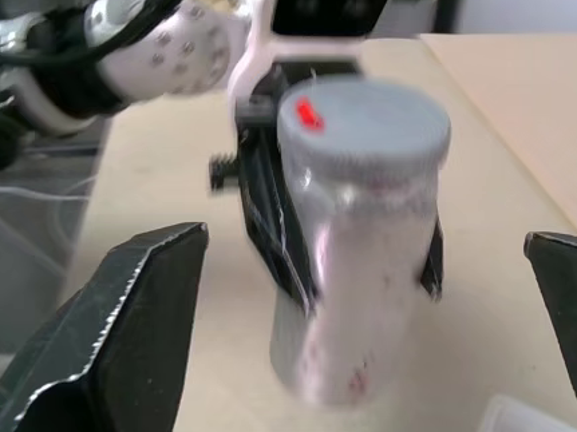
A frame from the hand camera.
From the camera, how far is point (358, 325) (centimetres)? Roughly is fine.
approx. 16 centimetres
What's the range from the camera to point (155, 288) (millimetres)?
approx. 77 millimetres
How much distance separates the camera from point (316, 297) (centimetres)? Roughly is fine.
approx. 16 centimetres
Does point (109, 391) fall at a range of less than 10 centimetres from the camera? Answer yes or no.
yes
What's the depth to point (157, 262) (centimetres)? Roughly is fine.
approx. 8 centimetres
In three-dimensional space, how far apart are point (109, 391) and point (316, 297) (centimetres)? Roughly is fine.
approx. 10 centimetres
